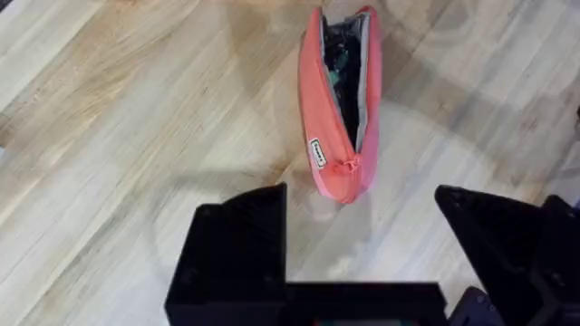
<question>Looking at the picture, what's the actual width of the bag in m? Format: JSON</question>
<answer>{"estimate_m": 0.095}</answer>
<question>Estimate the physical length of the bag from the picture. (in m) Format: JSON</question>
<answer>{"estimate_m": 0.224}</answer>
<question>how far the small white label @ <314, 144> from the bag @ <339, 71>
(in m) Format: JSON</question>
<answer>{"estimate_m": 0.104}</answer>
